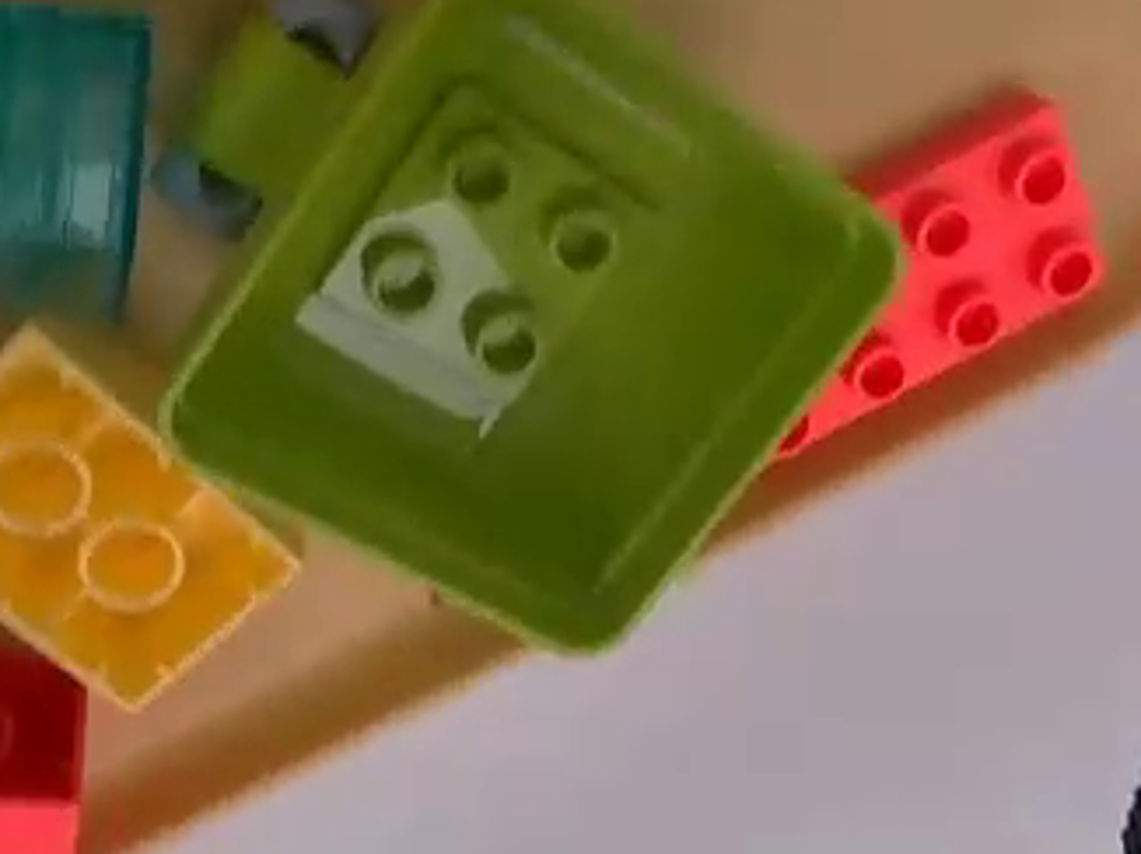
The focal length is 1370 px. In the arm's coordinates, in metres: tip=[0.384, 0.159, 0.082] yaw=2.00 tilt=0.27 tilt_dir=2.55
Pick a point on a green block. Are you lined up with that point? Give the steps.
Green block: at (547, 295)
Spot straight below the gripper: (349, 401)
Gap right in the image ≈ 0.024 m
Gap up in the image ≈ 0.012 m
Image right, in the arm's axes = (cos(yaw), sin(yaw)) = (cos(2.00), sin(2.00)) = (-0.416, 0.909)
Image up, in the arm's axes = (-sin(yaw), cos(yaw)) = (-0.909, -0.416)
Move = gap right * image right + gap up * image up = 0.024 * (-0.416, 0.909) + 0.012 * (-0.909, -0.416) = (-0.021, 0.017) m
Goal = tip + move = (0.384, 0.159) + (-0.021, 0.017) = (0.363, 0.176) m
Distance to move = sqrt((-0.021)^2 + 0.017^2) = 0.027 m
Lined up (within 0.02 m)? 0.027 >= 0.02, so no
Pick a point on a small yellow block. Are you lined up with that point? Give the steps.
Small yellow block: at (36, 488)
Spot straight below the gripper: (349, 401)
Gap right in the image ≈ -0.037 m
Gap up in the image ≈ -0.014 m
Image right, in the arm's axes = (cos(yaw), sin(yaw)) = (cos(2.00), sin(2.00)) = (-0.416, 0.909)
Image up, in the arm's axes = (-sin(yaw), cos(yaw)) = (-0.909, -0.416)
Move = gap right * image right + gap up * image up = -0.037 * (-0.416, 0.909) + (-0.014) * (-0.909, -0.416) = (0.028, -0.028) m
Goal = tip + move = (0.384, 0.159) + (0.028, -0.028) = (0.412, 0.131) m
Distance to move = sqrt(0.028^2 + (-0.028)^2) = 0.040 m
Lined up (within 0.02 m)? 0.040 >= 0.02, so no
